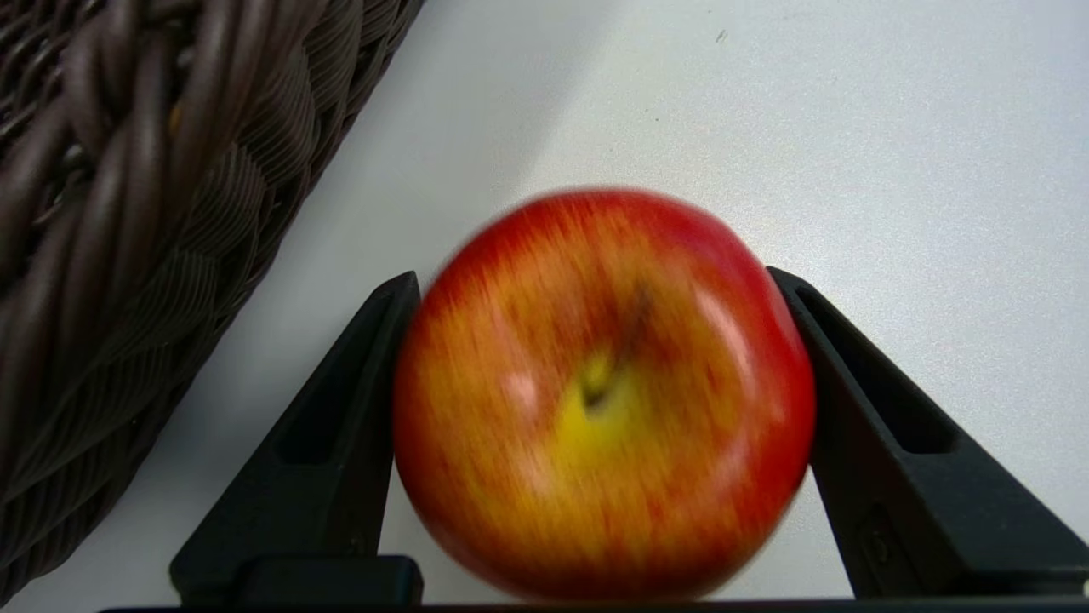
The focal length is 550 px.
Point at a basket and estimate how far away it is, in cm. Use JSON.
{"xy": [183, 100], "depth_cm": 5.8}
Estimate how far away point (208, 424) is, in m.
0.148
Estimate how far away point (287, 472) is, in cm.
7.1
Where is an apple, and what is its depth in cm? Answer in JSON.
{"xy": [602, 386], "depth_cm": 7.9}
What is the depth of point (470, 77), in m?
0.161
